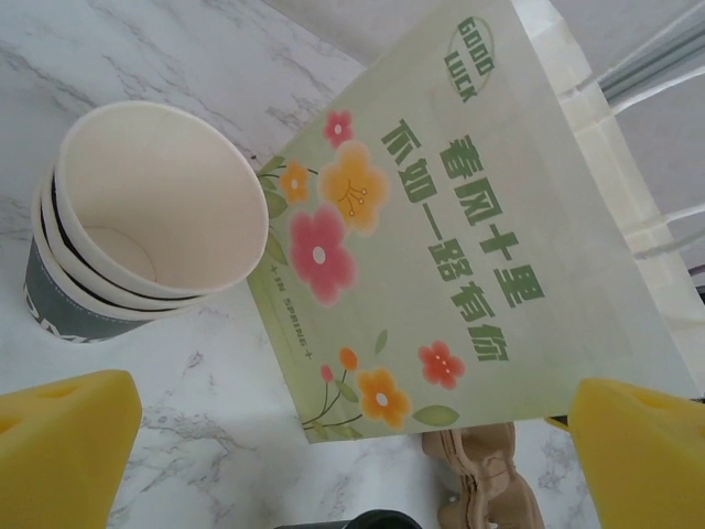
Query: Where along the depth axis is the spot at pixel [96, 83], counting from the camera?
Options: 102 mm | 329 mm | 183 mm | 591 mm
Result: 329 mm
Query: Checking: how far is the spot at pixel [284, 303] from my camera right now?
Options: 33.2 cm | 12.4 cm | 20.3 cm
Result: 33.2 cm
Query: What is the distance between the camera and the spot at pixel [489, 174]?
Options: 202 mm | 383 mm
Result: 202 mm
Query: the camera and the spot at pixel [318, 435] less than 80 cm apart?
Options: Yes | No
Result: Yes
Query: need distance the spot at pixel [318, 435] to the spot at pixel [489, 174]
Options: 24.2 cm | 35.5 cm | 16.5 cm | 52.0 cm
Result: 24.2 cm
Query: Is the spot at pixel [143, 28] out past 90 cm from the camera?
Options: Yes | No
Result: No
